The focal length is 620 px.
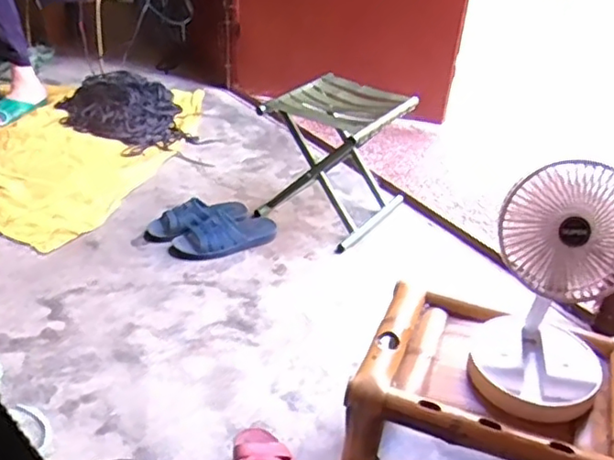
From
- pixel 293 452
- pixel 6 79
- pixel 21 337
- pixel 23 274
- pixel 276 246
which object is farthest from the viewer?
pixel 6 79

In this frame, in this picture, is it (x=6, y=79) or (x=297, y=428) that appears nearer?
(x=297, y=428)

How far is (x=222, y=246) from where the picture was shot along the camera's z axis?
1406 millimetres

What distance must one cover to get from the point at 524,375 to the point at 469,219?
3.008 feet

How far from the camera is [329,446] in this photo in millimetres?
1014

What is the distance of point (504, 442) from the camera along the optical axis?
73.7cm

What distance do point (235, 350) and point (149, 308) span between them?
0.23 metres

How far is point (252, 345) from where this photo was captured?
46.81 inches

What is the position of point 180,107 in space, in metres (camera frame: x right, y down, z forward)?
(-0.436, -0.420, 2.142)

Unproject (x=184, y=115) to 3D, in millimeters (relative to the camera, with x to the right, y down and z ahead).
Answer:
(-412, -388, 2103)

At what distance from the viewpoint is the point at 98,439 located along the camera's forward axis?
100.1 cm

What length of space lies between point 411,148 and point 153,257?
0.96 meters

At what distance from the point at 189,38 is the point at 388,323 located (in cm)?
166.1

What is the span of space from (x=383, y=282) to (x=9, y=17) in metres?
1.47

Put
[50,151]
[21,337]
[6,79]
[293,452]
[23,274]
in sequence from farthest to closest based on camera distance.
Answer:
[6,79], [50,151], [23,274], [21,337], [293,452]

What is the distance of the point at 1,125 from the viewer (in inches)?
75.45

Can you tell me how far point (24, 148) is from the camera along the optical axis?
73.01 inches

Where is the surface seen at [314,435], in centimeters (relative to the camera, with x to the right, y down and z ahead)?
(1.3, 34.0, 103.2)

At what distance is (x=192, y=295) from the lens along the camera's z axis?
131.4 cm

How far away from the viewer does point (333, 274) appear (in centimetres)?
139.1

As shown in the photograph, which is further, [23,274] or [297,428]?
[23,274]

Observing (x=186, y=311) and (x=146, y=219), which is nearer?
(x=186, y=311)

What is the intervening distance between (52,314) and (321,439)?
597mm
